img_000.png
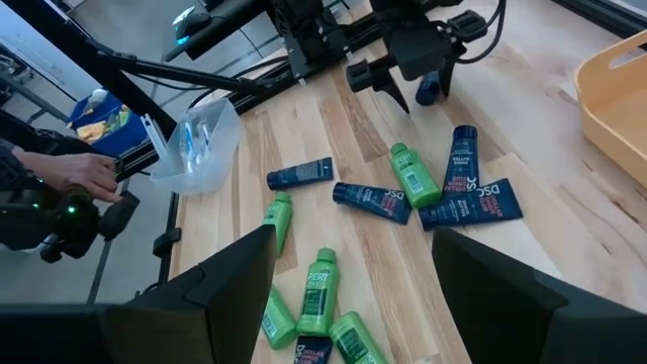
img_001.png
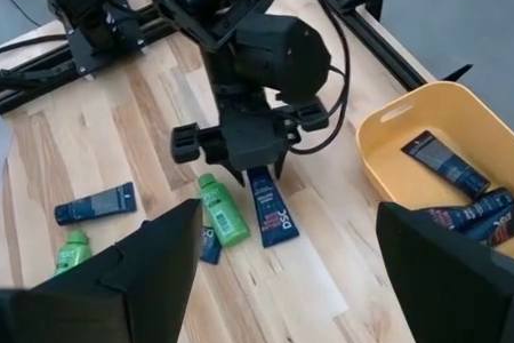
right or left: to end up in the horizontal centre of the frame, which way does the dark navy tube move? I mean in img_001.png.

left

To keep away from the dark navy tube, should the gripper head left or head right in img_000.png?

left

